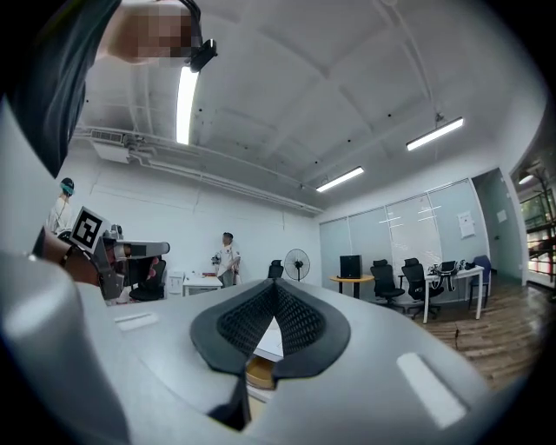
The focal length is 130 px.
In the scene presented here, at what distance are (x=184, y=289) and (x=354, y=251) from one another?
4.254m

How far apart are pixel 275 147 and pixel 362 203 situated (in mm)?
2866

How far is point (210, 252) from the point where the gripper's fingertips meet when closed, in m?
3.084

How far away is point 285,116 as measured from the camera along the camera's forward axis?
7.473 ft

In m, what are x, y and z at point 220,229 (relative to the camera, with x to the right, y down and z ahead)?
(-1.370, 0.241, 2.951)

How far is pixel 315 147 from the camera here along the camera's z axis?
3.037 m

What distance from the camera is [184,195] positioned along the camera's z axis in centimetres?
267.4

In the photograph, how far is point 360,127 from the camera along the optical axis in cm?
226.2

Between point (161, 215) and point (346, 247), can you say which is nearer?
point (161, 215)

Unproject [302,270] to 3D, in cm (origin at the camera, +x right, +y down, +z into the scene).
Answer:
(65.9, 135.7, 331.6)

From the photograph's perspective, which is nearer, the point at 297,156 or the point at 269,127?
the point at 269,127

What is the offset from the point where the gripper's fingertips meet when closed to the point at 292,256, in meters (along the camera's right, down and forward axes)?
(0.382, 0.917, 3.226)

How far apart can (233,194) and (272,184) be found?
1217 millimetres

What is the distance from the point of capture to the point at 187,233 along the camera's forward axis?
2.535 m

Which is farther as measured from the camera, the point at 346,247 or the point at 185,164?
the point at 346,247

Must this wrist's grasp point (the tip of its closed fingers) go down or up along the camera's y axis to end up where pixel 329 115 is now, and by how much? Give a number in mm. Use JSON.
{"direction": "up", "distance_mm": 2180}

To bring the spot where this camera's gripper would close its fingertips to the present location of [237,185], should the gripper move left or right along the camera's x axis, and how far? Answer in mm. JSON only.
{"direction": "left", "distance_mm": 897}

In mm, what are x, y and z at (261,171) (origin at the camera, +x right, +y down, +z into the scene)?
(-497, -1414, 3693)

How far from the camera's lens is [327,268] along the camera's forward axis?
396.1 centimetres

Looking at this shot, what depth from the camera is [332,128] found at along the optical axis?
243.0cm

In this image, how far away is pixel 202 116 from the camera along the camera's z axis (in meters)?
2.025

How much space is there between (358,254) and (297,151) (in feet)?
10.691

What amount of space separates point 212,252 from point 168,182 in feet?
6.434

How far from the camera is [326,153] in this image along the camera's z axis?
3199 mm

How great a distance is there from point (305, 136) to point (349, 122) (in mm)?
1050
